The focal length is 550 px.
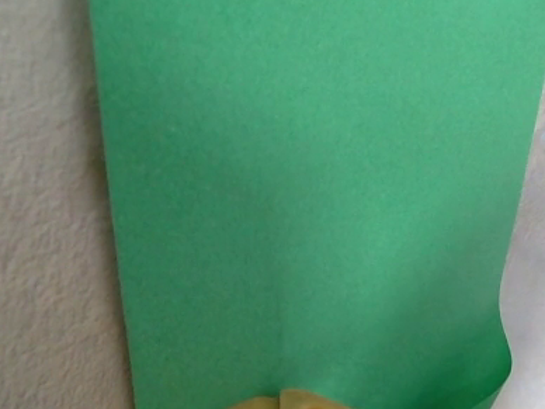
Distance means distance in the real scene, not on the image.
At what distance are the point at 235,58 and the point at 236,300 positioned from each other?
34mm

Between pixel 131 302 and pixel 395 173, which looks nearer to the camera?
pixel 131 302

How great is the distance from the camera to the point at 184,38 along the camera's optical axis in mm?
61

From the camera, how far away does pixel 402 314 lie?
0.363ft

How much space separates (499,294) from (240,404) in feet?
0.27

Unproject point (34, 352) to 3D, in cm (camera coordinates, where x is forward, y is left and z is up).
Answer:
(6.0, 2.7, -1.6)

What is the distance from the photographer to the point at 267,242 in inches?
3.13

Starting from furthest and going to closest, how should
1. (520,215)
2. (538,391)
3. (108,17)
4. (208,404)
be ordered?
(538,391)
(520,215)
(208,404)
(108,17)

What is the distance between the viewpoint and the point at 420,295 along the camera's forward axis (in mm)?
113

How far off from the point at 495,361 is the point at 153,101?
12.7 cm

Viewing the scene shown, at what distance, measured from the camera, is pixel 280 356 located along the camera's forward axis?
90mm

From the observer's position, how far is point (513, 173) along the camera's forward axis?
4.78 inches

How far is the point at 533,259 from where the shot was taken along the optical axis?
5.75 inches

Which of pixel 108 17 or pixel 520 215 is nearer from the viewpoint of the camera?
pixel 108 17

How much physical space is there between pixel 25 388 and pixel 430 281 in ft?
0.27

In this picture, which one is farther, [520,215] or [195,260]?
[520,215]

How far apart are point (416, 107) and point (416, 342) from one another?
5.4 centimetres

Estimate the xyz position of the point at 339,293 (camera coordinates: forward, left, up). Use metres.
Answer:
(0.095, -0.012, -0.015)

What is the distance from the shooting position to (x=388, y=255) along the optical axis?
10.1cm

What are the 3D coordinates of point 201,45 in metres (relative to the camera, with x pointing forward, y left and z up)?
(0.063, 0.008, 0.018)

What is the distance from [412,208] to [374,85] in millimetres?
27

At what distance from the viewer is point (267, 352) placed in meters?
0.09

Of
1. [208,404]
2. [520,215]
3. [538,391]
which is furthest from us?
[538,391]
